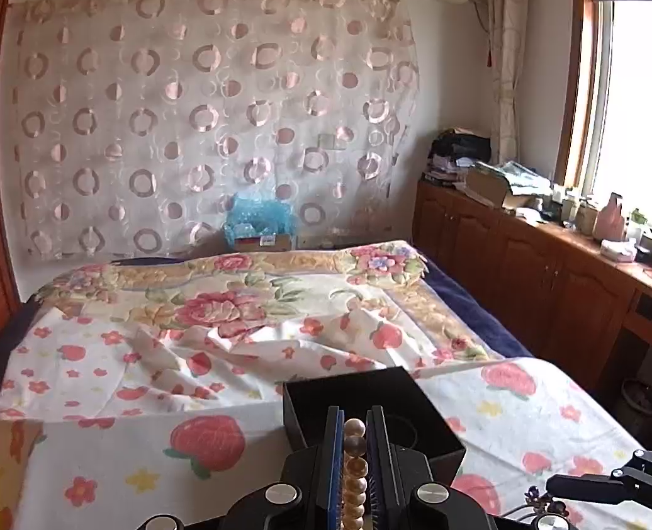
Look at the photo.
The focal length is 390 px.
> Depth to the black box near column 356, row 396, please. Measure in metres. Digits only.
0.38
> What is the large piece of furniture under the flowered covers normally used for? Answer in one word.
sleeping
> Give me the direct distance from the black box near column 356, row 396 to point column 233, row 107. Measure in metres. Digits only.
1.87
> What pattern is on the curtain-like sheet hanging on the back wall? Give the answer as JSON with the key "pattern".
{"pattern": "circles and rings"}
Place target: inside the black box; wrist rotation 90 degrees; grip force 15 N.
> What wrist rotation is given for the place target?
90 degrees
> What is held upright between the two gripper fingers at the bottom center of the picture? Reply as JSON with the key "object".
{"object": "string of beads"}
